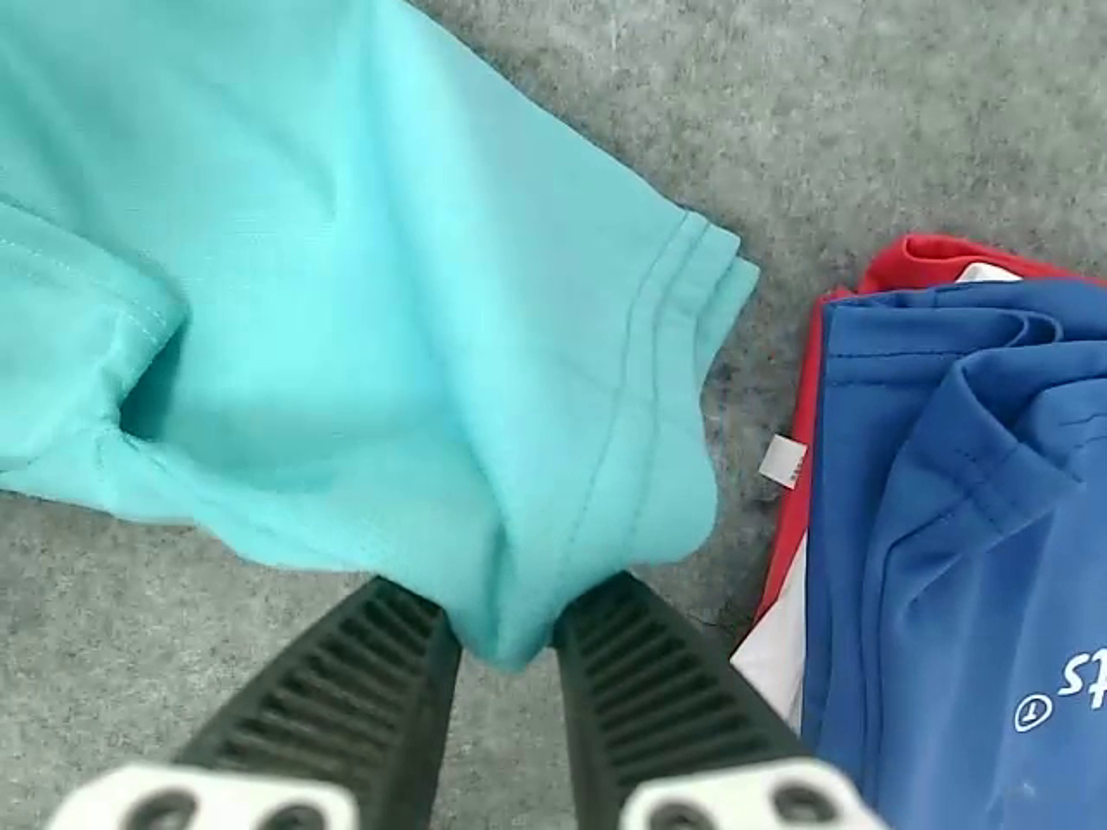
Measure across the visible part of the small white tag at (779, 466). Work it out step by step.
True size ≈ 1.5 cm
Edge pixels: (774, 481), (790, 439)
Apparent size = sqrt((790 - 774)^2 + (481 - 439)^2) = 45 px
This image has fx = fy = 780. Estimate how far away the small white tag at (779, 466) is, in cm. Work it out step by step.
Depth = focal length * true size / apparent size = 780 * 1.5 / 45 = 26.0 cm
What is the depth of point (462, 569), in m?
0.118
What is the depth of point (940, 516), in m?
0.173
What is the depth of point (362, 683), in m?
0.093
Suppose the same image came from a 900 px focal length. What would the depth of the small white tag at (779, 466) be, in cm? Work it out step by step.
Depth = focal length * true size / apparent size = 900 * 1.5 / 45 = 30.0 cm
